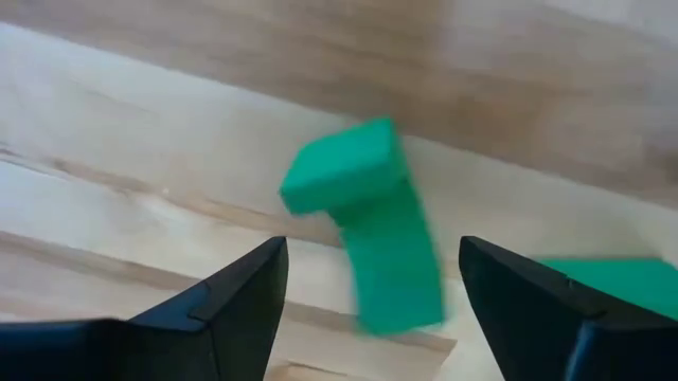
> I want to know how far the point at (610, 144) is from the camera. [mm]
109mm.
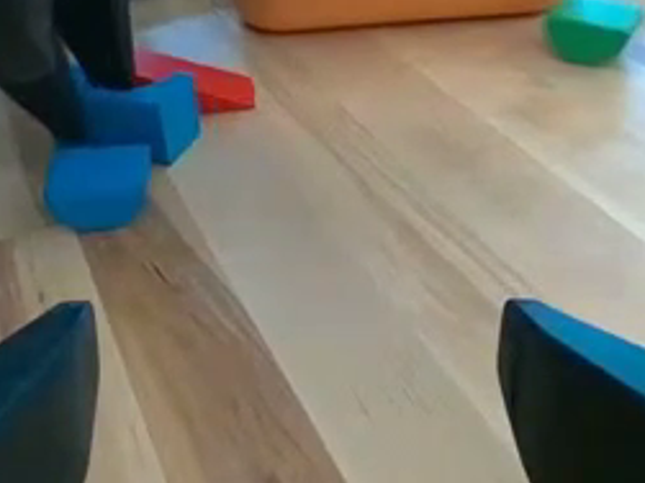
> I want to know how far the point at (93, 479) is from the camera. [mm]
227mm.
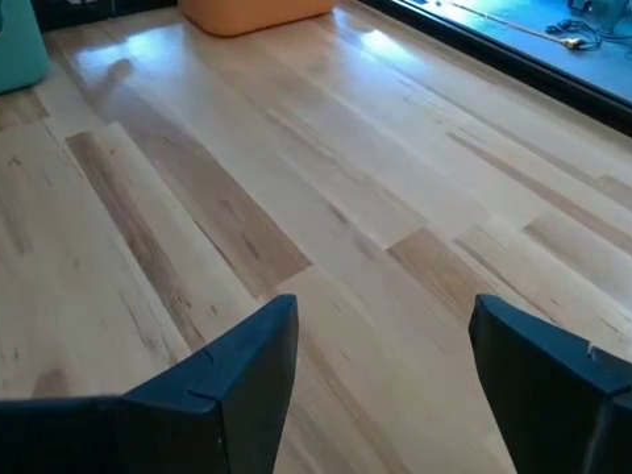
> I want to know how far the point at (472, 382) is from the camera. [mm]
220mm.
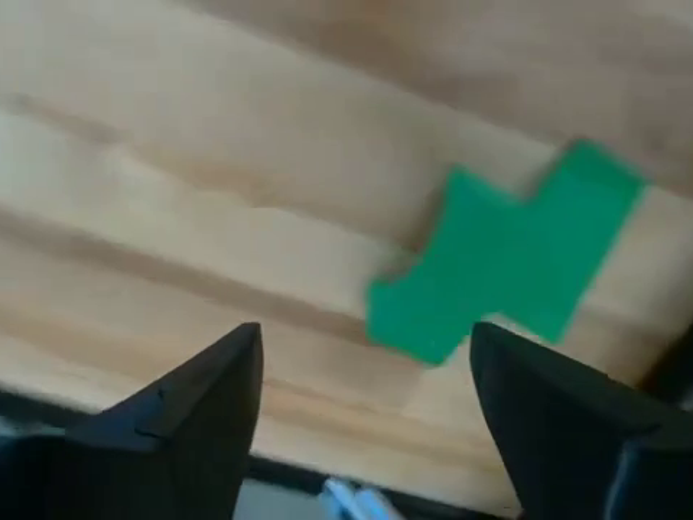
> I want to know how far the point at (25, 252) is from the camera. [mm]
184mm.
